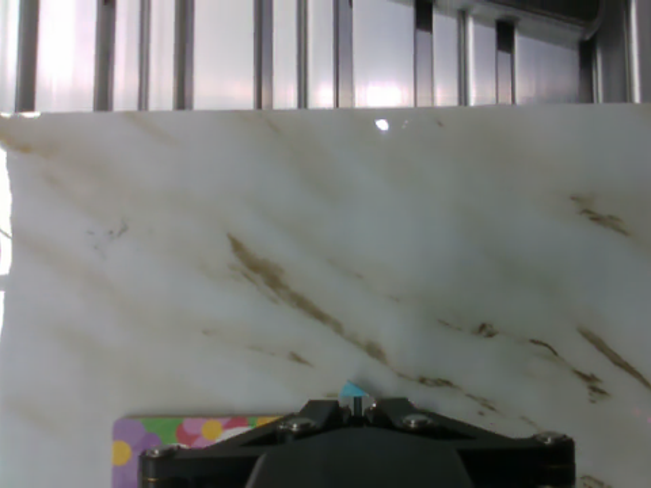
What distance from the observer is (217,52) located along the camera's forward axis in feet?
1.031

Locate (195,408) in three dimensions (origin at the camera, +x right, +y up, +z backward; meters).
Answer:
(-0.061, -0.078, -0.297)

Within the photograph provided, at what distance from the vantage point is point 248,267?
0.301 meters

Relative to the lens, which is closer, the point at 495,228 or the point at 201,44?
the point at 495,228

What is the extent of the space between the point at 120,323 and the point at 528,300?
0.196m

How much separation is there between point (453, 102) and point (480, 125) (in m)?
0.018

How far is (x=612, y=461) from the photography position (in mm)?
276

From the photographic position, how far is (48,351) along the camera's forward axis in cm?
30.7

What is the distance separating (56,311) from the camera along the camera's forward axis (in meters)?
0.308

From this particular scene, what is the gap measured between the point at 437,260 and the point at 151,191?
0.473 ft

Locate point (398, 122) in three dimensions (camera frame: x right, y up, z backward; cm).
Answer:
(3.6, 6.0, -29.9)

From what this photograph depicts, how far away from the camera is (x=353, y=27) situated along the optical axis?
308 millimetres

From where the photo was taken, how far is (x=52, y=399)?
305 mm

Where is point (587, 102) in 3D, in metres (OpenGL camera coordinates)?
(0.129, 0.070, -0.293)

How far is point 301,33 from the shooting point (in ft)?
1.020

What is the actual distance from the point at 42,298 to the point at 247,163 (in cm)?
11.9

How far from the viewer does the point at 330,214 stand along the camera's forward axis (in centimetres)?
29.9

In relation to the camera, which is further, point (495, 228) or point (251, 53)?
point (251, 53)

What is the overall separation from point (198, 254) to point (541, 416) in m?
0.180

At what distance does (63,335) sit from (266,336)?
0.098 metres
